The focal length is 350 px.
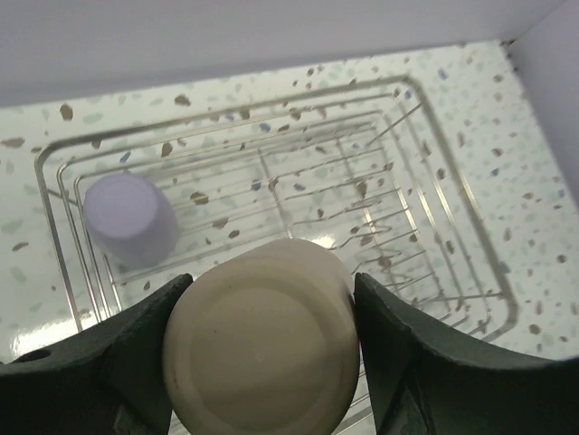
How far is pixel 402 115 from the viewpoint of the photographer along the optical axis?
53.9 centimetres

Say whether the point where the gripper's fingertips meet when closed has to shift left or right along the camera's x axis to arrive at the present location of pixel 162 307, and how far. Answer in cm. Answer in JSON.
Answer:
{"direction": "left", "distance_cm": 3.2}

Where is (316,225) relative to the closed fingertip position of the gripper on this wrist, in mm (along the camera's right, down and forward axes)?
(35, -18, 307)

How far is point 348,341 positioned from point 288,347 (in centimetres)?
1.8

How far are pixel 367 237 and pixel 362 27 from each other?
285 mm

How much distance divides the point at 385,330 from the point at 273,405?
3.9 centimetres

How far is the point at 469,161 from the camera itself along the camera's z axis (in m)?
0.559

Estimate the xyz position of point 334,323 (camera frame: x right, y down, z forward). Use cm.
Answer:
(1.1, 3.0, 10.3)

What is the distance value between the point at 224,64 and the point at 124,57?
12.2 centimetres

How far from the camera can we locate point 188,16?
1.167ft

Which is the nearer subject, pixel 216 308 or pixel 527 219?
pixel 216 308

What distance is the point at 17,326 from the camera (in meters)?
0.336

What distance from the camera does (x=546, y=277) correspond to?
1.816 ft

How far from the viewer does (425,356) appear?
7.0 centimetres

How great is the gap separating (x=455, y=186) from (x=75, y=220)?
20.11 inches

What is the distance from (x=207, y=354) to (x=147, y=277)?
31.0 centimetres

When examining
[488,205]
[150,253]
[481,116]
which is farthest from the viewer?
[481,116]

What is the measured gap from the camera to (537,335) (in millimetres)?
523

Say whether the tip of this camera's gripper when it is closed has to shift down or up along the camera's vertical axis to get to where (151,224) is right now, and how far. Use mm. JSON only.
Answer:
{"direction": "up", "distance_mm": 21}

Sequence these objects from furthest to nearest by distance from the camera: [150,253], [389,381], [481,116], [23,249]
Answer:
[481,116] > [23,249] > [150,253] > [389,381]

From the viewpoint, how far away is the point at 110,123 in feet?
1.332

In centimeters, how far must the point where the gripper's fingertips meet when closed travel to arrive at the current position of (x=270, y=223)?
29.1

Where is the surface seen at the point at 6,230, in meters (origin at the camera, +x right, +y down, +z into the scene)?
(-0.291, 0.010, 0.352)

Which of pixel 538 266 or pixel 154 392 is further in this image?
pixel 538 266

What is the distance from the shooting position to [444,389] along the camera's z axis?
61 millimetres

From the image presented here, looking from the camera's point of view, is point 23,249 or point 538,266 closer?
point 23,249

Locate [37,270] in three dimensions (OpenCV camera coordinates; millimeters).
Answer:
(-260, 50, 352)
